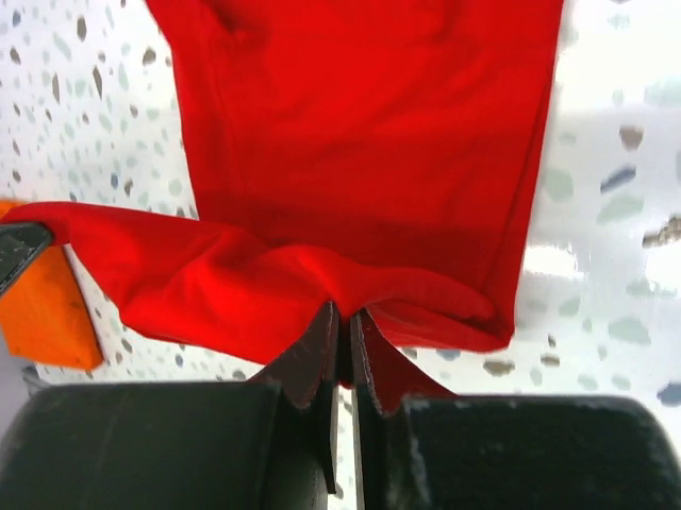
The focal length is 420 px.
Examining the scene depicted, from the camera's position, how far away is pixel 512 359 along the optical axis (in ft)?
0.84

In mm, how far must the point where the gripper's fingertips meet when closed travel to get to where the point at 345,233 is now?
138

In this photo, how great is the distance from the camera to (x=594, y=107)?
0.650ft

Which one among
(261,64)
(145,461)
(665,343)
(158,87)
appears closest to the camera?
(145,461)

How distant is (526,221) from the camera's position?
223 mm

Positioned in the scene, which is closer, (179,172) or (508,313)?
(508,313)

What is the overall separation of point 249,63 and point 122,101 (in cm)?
15.9

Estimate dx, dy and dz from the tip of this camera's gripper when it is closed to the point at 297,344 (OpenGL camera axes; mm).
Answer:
(-11, -2, 48)

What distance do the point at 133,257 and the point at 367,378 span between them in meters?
0.16

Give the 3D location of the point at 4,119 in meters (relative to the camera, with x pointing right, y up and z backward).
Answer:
(-0.402, 0.166, -0.484)

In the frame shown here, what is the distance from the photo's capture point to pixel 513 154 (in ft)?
0.71

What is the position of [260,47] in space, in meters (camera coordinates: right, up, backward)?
(-0.059, 0.142, -0.276)

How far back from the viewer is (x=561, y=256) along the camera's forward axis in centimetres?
22.5

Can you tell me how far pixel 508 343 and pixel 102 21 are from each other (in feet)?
1.34

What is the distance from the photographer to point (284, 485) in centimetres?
4.8

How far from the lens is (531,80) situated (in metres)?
0.20

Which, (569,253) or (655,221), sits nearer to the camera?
(655,221)

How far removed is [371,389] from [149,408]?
4.8 cm

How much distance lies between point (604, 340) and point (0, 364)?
0.84 metres

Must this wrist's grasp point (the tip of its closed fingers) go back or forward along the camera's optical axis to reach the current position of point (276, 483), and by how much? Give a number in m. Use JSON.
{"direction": "back", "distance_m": 0.107}

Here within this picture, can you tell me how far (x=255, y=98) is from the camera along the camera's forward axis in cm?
28.7

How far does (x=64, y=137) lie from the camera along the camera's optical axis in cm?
43.3

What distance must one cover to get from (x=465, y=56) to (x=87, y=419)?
0.23m

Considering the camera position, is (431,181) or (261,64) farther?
(261,64)

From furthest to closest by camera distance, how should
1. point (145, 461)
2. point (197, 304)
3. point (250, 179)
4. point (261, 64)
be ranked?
point (250, 179)
point (261, 64)
point (197, 304)
point (145, 461)

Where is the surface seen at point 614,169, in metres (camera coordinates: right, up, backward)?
(0.129, 0.045, -0.201)

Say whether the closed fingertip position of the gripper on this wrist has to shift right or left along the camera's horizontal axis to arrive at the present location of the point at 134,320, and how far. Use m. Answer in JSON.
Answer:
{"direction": "left", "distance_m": 0.102}
